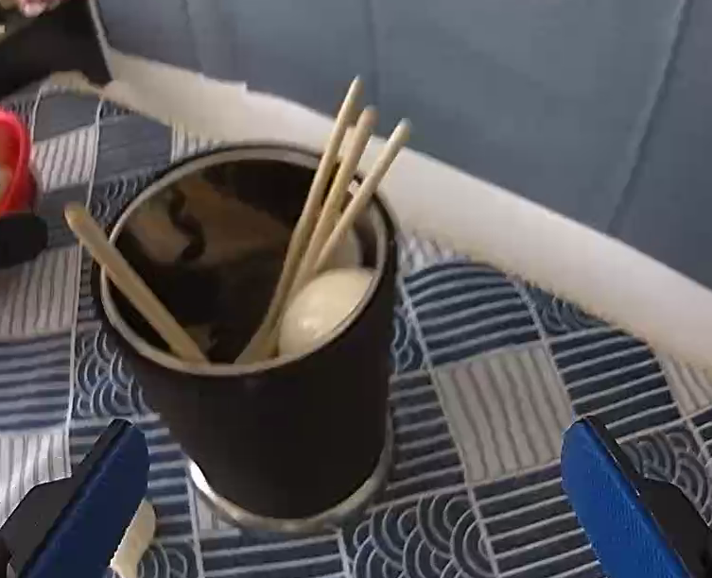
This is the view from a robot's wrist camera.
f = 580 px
### How far into the scene is the holder at (x=274, y=389), counting from the camera in centimeters? Round it. Reply in plain English.
17 centimetres, roughly.

### More than 51 centimetres between the camera and pixel (x=395, y=486)? Return a boolean.
false

### Please tell me the depth of pixel (x=103, y=311) as seen from the camera. Answer in centimeters. Round it. Reply in plain English.
It's 18 centimetres away.

